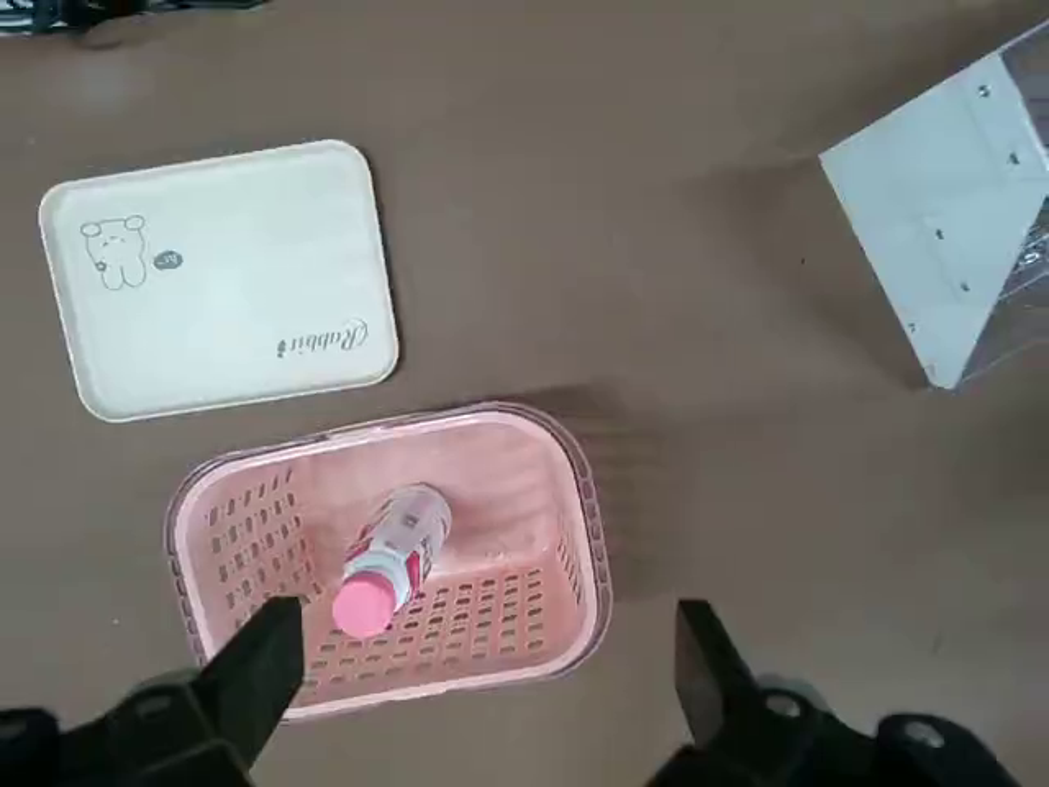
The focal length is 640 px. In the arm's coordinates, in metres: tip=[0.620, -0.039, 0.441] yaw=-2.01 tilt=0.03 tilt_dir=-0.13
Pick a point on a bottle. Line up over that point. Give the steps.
Bottle: at (402, 540)
Spot straight below the gripper: (530, 409)
Offset right in the image ≈ -0.092 m
Offset up in the image ≈ -0.081 m
Image right, in the arm's axes = (cos(yaw), sin(yaw)) = (cos(-2.01), sin(-2.01)) = (-0.425, -0.905)
Image up, in the arm's axes = (-sin(yaw), cos(yaw)) = (0.905, -0.425)
Move = offset right × image right + offset up × image up = -0.092 × (-0.425, -0.905) + (-0.081) × (0.905, -0.425) = (-0.034, 0.118) m
Goal = tip + move = (0.620, -0.039) + (-0.034, 0.118) = (0.586, 0.079) m
Length of the move = √((-0.034)² + 0.118²) = 0.123 m
Lined up before the move (within 0.02 m)? 0.123 ≥ 0.02, so no
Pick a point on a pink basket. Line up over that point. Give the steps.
Pink basket: at (512, 607)
Spot straight below the gripper: (530, 409)
Offset right in the image ≈ -0.016 m
Offset up in the image ≈ -0.160 m
Image right, in the arm's axes = (cos(yaw), sin(yaw)) = (cos(-2.01), sin(-2.01)) = (-0.425, -0.905)
Image up, in the arm's axes = (-sin(yaw), cos(yaw)) = (0.905, -0.425)
Move = offset right × image right + offset up × image up = -0.016 × (-0.425, -0.905) + (-0.160) × (0.905, -0.425) = (-0.138, 0.082) m
Goal = tip + move = (0.620, -0.039) + (-0.138, 0.082) = (0.482, 0.043) m
Length of the move = √((-0.138)² + 0.082²) = 0.161 m
Lined up before the move (within 0.02 m)? 0.161 ≥ 0.02, so no
